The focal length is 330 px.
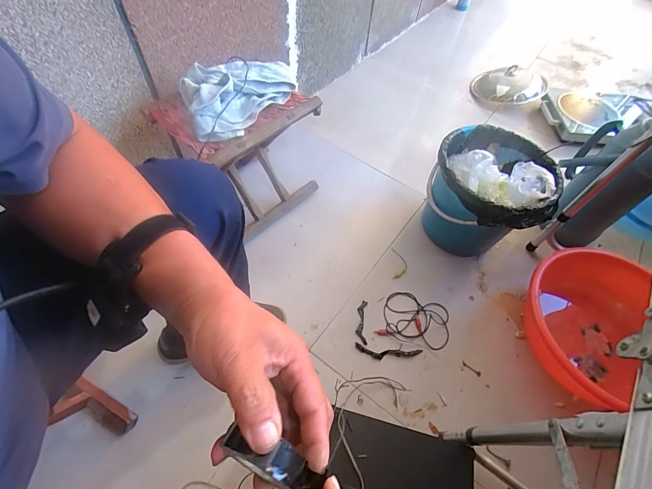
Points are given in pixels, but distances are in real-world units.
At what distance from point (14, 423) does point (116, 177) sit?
207mm

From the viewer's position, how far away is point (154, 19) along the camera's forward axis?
66.4cm

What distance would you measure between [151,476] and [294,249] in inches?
21.74

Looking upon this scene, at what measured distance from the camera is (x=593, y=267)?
2.513ft

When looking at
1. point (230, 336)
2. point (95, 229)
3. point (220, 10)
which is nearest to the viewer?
point (230, 336)

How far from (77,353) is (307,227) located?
0.629 metres

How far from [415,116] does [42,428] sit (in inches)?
56.83

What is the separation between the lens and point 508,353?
758 mm

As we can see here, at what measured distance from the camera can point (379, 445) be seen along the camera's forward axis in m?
0.551

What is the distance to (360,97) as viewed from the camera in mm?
1337

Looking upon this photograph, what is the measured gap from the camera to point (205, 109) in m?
0.631

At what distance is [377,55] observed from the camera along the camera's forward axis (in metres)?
1.336

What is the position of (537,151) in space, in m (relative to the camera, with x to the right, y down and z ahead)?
(0.502, -0.221, 0.778)

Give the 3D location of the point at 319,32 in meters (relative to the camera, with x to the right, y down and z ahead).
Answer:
(-0.023, -0.683, 1.055)

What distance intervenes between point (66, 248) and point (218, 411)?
0.490 m

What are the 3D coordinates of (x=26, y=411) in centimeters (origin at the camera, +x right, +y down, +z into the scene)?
(-24.8, 13.8, 27.2)

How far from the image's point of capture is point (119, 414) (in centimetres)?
62.0

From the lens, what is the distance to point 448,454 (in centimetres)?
54.3

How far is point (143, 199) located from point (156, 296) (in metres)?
0.086

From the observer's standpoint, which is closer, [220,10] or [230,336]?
[230,336]

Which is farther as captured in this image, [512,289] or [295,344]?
[512,289]

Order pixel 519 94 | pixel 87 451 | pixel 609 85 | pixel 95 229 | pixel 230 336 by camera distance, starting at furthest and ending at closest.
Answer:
1. pixel 609 85
2. pixel 519 94
3. pixel 87 451
4. pixel 95 229
5. pixel 230 336

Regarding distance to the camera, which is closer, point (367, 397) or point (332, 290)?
point (367, 397)
